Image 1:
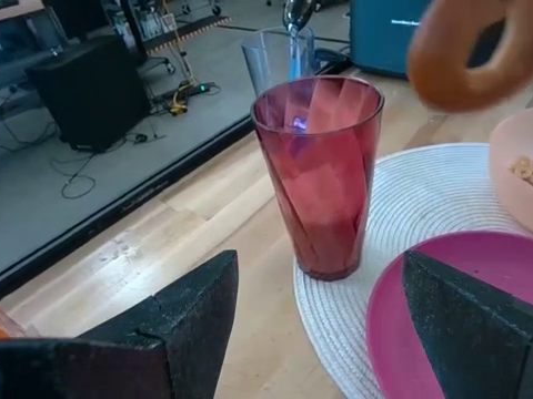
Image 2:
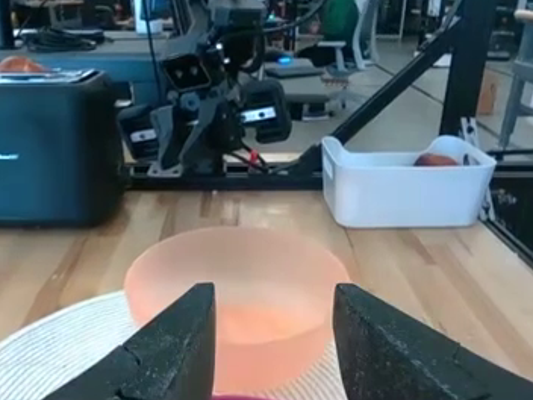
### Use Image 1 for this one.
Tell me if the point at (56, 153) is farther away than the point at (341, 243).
yes

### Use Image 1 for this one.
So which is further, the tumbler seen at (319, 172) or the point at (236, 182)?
The point at (236, 182) is further away.

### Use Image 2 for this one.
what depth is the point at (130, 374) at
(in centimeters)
Somewhere near 6.3 centimeters.

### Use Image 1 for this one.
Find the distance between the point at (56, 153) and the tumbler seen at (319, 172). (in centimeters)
It comes to 276.0 centimeters.

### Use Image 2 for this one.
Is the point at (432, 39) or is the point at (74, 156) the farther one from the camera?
That would be the point at (432, 39).

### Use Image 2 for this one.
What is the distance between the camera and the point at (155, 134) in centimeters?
Somewhere near 54.6 centimeters.

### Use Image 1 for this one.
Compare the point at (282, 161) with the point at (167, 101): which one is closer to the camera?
The point at (282, 161), it seems.

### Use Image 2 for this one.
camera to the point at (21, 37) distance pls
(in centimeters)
113.4 centimeters, roughly.

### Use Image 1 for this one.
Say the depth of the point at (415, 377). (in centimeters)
23.3 centimeters, roughly.

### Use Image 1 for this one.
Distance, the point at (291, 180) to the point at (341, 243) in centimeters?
Estimated: 7.6 centimeters.

